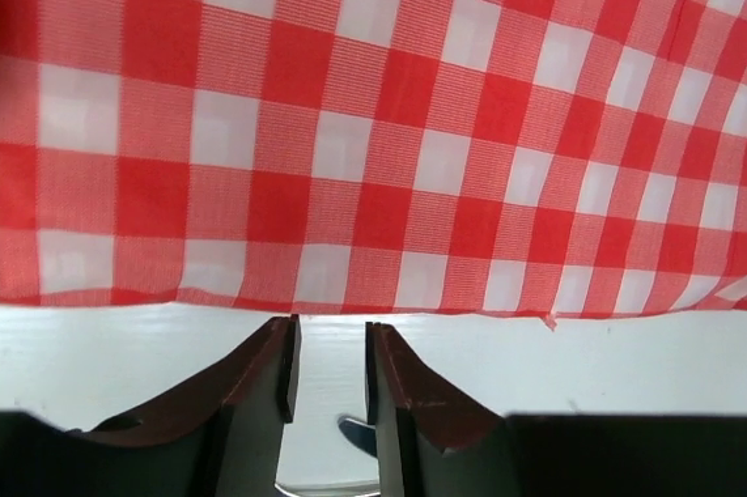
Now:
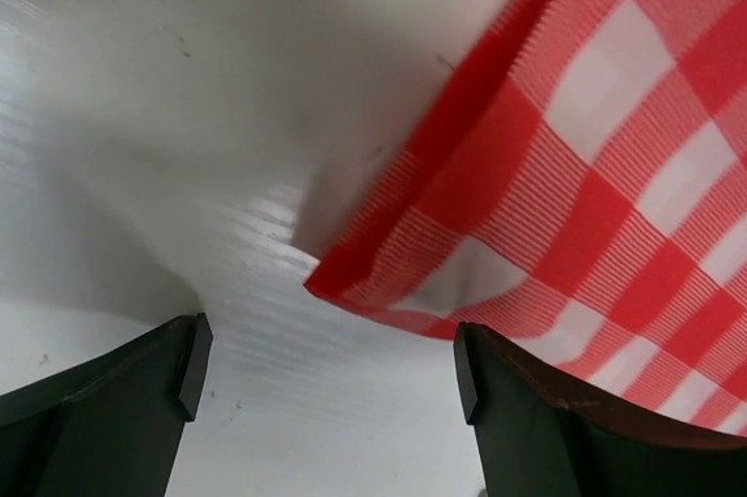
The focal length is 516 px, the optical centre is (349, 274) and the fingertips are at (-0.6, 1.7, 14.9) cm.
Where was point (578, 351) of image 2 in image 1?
[241, 274]
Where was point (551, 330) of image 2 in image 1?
[185, 266]
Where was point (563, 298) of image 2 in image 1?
[173, 241]
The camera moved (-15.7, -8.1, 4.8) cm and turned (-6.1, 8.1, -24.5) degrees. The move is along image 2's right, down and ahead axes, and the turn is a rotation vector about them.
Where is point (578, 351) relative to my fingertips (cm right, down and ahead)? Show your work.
In image 1: (241, 274)
Lens distortion: small
Corrected for the turn = (241, 274) rotated by (6.1, -8.1, 24.5) degrees = (185, 156)
Parallax in x = 185 - 578 = -393 px
Pixels from centre = 185 - 349 = -164 px
Depth = (focal length * move right - pixels from centre * move ahead) / parallax = (516 * (-15.7) - (-164) * 4.8) / (-393) = (-8101.2 - (-787.2)) / (-393) = -7314 / (-393) = 18.6 cm
Right of the camera = (x - centre x) * depth / focal length = (578 - 349) * 18.6 / 516 = 8.3 cm
Down from the camera = (y - centre y) * depth / focal length = (351 - 274) * 18.6 / 516 = 2.8 cm
Offset = (right, down, depth) - fingertips = (8.3, 2.8, 18.6) - (-0.6, 1.7, 14.9) = (8.9, 1.1, 3.7) cm
Would closing now pinch that exact spot? no
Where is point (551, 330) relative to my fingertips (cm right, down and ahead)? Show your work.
In image 1: (185, 266)
Lens distortion: small
Corrected for the turn = (185, 266) rotated by (6.1, -8.1, 24.5) degrees = (131, 122)
Parallax in x = 131 - 551 = -420 px
Pixels from centre = 131 - 349 = -218 px
Depth = (focal length * move right - pixels from centre * move ahead) / parallax = (516 * (-15.7) - (-218) * 4.8) / (-420) = (-8101.2 - (-1046.4)) / (-420) = -7054.8 / (-420) = 16.8 cm
Right of the camera = (x - centre x) * depth / focal length = (551 - 349) * 16.8 / 516 = 6.6 cm
Down from the camera = (y - centre y) * depth / focal length = (330 - 274) * 16.8 / 516 = 1.8 cm
Offset = (right, down, depth) - fingertips = (6.6, 1.8, 16.8) - (-0.6, 1.7, 14.9) = (7.2, 0.1, 1.9) cm
Would closing now pinch that exact spot? no
